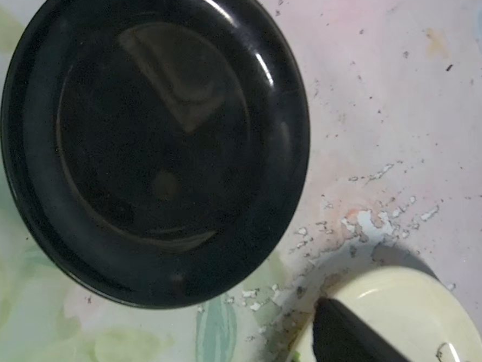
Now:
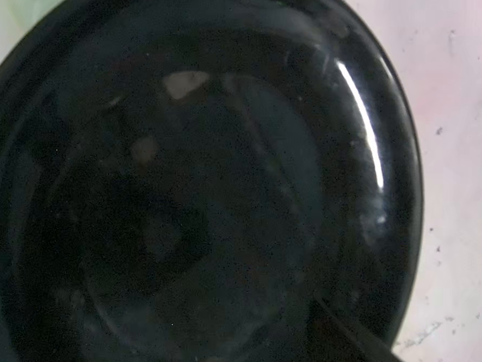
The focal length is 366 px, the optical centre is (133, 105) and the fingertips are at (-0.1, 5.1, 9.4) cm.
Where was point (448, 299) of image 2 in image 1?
[395, 147]
